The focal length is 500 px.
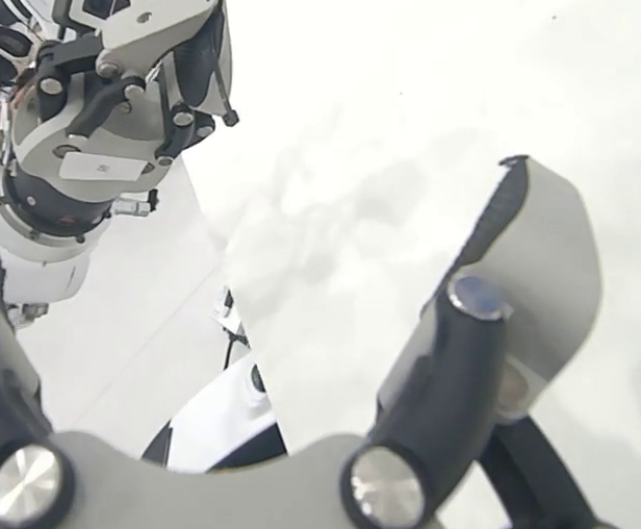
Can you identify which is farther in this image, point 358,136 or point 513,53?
point 358,136

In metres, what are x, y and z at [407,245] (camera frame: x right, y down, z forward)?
(0.048, -0.014, 0.287)

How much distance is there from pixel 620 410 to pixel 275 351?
17.7 cm

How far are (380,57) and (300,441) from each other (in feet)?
0.845

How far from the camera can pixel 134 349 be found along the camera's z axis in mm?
1748

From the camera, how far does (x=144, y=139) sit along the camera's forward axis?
19.4 cm

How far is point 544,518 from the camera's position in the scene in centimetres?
8.9

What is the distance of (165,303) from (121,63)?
1615 mm

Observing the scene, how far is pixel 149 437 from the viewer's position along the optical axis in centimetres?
156.2

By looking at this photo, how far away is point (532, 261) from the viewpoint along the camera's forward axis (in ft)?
0.297

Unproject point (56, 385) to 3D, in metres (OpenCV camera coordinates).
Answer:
(-1.193, 0.553, 2.080)

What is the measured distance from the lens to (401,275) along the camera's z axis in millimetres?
285

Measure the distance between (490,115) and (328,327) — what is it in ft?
0.502

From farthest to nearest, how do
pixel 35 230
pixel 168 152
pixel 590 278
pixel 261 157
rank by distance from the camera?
pixel 261 157, pixel 35 230, pixel 168 152, pixel 590 278

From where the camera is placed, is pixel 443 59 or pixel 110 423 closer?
pixel 443 59

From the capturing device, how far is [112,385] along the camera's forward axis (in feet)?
5.840

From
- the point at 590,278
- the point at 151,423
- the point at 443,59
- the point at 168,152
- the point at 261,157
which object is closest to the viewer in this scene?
the point at 590,278

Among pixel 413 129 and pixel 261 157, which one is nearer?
pixel 413 129

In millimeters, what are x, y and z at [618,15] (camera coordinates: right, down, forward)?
(144, -124, 245)

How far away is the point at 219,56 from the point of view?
0.157 metres

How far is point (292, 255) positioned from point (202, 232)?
135.4cm

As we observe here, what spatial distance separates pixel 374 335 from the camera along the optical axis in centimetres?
28.5

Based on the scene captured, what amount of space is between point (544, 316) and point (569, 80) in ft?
0.700
